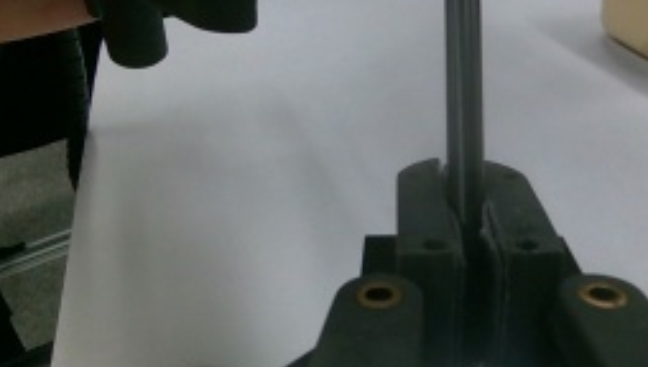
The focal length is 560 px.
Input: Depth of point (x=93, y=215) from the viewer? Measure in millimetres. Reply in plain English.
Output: About 300mm.
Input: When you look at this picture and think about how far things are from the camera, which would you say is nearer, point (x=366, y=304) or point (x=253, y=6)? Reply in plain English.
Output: Pretty sure it's point (x=366, y=304).
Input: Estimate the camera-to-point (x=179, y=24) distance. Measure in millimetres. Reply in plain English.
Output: About 484mm from the camera.
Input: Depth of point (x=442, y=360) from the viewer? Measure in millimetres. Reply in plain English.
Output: I'd say 75mm.
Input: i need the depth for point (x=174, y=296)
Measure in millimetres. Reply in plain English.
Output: The depth is 244mm.
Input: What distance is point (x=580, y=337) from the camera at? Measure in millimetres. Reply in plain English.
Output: I'd say 60mm.
